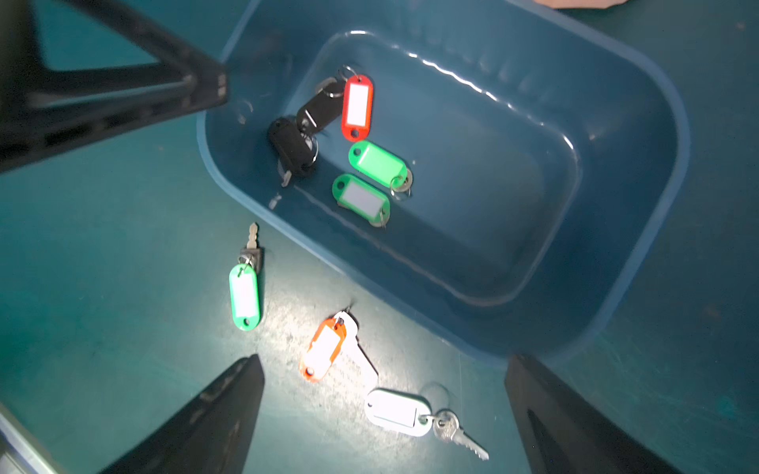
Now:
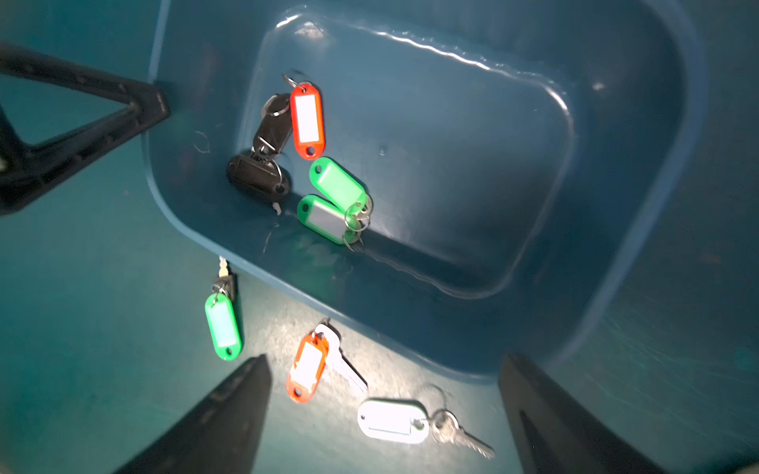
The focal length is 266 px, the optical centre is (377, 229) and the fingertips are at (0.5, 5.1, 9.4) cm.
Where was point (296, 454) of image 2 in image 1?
[299, 429]
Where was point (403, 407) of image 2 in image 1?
[410, 400]
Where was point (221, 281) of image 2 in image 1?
[248, 253]
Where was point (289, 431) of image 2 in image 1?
[296, 407]
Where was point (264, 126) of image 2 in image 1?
[313, 102]
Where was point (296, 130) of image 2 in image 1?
[345, 112]
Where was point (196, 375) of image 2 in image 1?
[209, 339]
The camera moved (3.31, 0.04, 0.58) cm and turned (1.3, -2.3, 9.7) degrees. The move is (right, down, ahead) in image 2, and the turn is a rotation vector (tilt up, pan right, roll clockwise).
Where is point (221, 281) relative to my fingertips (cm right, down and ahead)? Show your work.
Match in image 1: (248, 253)
Lens distortion: small
With the camera's turn undone = (248, 253) rotated by (-1.3, 2.3, -9.7) degrees = (267, 279)
Shift in x = 267 - 221 = 46 px
Pixels from centre = 267 - 377 = -110 px
Depth = (focal length * move right - pixels from centre * move ahead) / shift = (266 * 3.31 - (-110) * 0.58) / 46 = (880.46 - (-63.8)) / 46 = 944.26 / 46 = 20.5 cm
Right of the camera ~ -12.0 cm
Down from the camera ~ 3.7 cm
Offset = (right, down, depth) - fingertips = (-12.0, 3.7, 20.5) - (0.5, 5.1, 9.4) = (-12.5, -1.4, 11.1) cm
Between the fingers? no
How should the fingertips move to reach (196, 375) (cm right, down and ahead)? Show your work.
Match in image 1: (209, 339)
Lens distortion: small
With the camera's turn undone = (209, 339) rotated by (-1.3, 2.3, -9.7) degrees = (243, 369)
Shift in x = 243 - 196 = 47 px
Pixels from centre = 243 - 377 = -134 px
Depth = (focal length * move right - pixels from centre * move ahead) / shift = (266 * 3.31 - (-134) * 0.58) / 47 = (880.46 - (-77.72)) / 47 = 958.18 / 47 = 20.4 cm
Right of the camera ~ -13.9 cm
Down from the camera ~ 10.5 cm
Offset = (right, down, depth) - fingertips = (-13.9, 10.5, 20.4) - (0.5, 5.1, 9.4) = (-14.4, 5.4, 11.0) cm
Between the fingers? no
